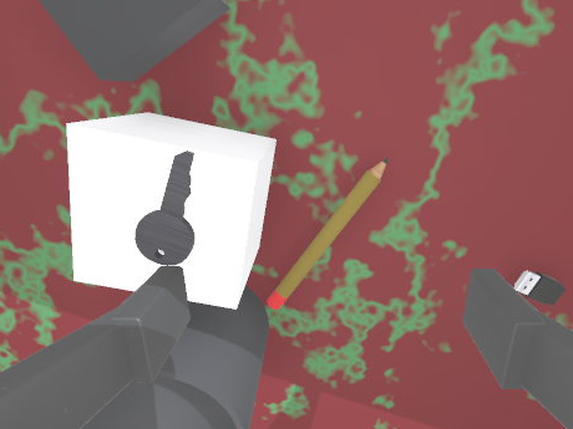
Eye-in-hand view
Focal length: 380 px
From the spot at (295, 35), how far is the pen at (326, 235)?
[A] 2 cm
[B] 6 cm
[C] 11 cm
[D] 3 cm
C
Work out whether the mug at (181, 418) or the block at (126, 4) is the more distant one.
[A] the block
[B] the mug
B
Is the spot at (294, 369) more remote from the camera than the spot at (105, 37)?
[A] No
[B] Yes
B
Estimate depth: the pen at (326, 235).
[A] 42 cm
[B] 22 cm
B
